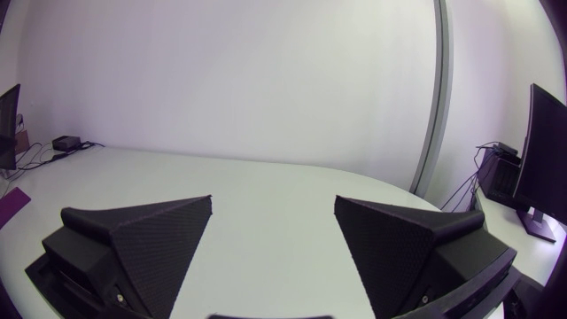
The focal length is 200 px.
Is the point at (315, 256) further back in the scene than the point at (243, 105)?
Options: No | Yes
No
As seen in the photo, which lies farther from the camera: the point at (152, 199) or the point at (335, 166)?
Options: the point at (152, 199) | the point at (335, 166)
the point at (335, 166)
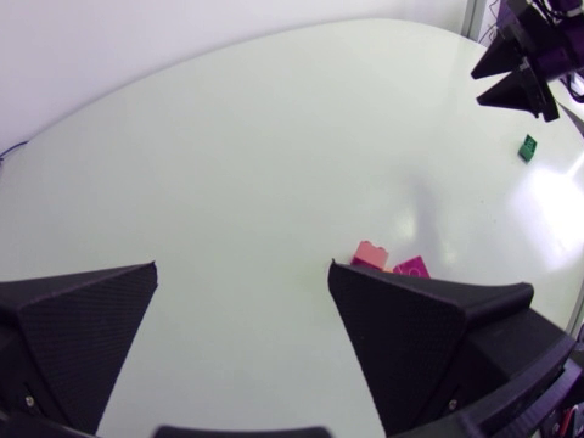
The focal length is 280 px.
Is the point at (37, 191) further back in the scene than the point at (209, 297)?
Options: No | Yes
Yes
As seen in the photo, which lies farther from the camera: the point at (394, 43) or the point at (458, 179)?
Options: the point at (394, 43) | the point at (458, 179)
the point at (394, 43)
